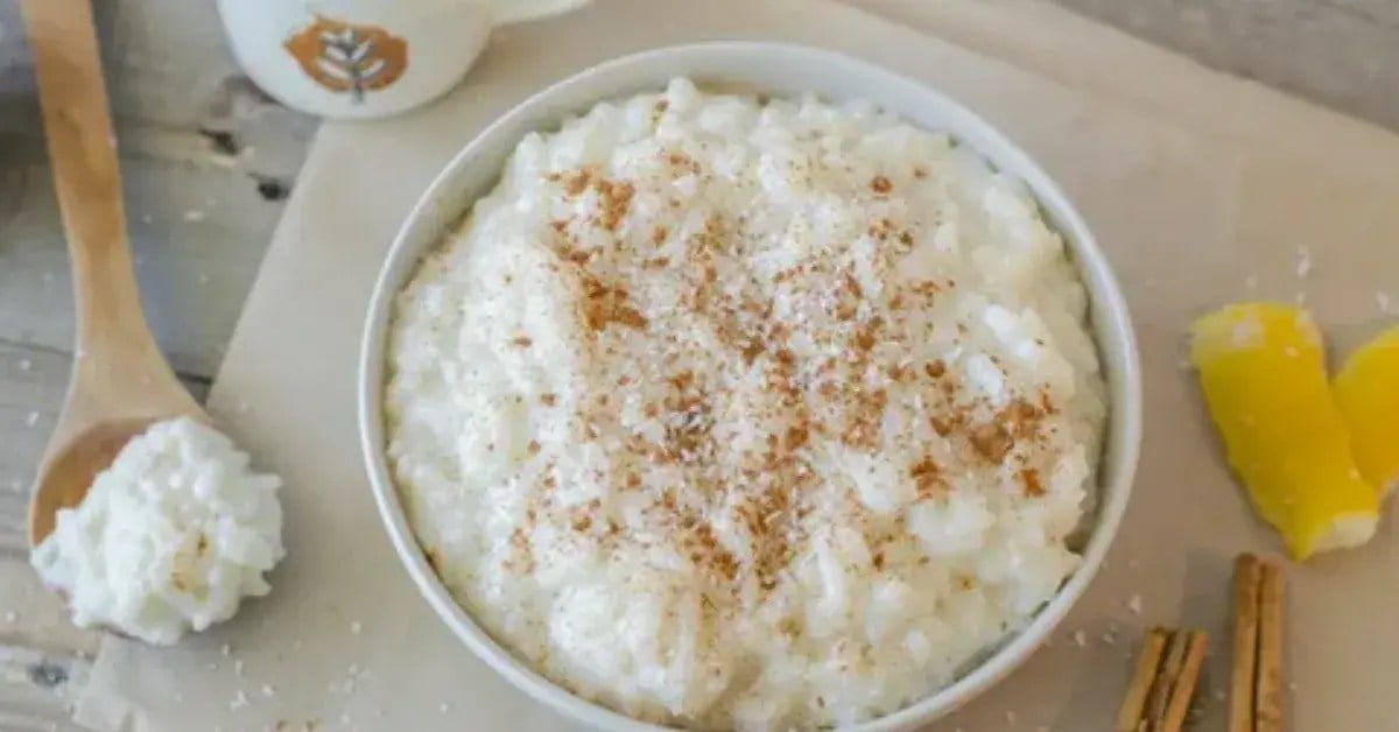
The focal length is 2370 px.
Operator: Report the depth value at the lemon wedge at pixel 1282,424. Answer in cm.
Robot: Roughly 46.3 cm
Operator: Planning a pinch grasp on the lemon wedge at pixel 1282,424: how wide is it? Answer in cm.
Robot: Roughly 2.3 cm
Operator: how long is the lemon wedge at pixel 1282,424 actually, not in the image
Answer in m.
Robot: Roughly 0.052 m
